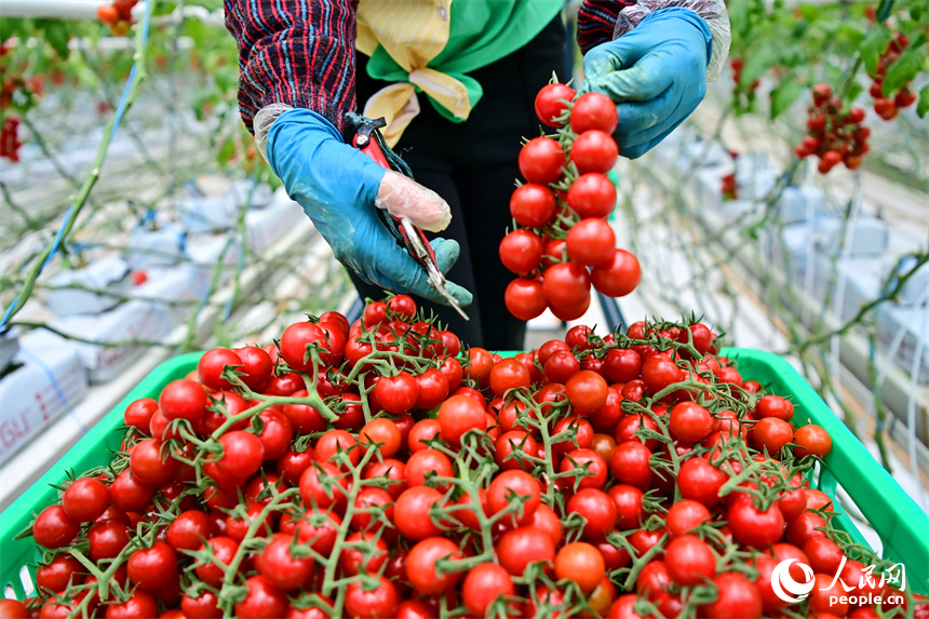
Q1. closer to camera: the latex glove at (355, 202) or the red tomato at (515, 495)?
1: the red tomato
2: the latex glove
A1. 1

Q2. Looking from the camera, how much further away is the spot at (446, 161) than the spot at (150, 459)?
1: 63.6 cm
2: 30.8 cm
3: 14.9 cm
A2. 2

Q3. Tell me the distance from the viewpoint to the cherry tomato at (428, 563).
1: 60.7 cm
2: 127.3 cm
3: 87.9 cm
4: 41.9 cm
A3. 4

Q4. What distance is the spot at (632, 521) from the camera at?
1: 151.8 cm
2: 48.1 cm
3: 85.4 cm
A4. 2

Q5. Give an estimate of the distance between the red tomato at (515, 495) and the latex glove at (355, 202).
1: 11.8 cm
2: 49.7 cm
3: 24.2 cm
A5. 3

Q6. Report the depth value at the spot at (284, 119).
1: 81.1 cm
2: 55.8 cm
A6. 2

